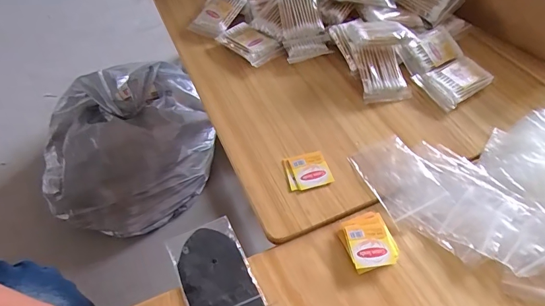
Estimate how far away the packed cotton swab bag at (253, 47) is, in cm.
54.1
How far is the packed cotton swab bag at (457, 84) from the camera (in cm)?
48.3
